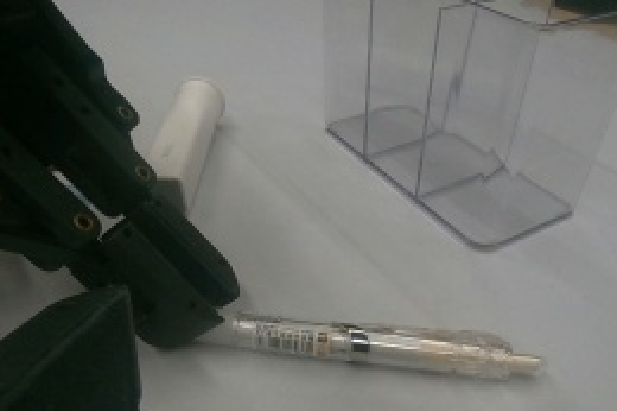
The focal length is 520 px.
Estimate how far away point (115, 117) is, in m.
0.164
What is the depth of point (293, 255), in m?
0.203
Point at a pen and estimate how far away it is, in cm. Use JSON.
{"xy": [387, 345], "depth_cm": 16.2}
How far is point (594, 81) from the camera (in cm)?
17.7
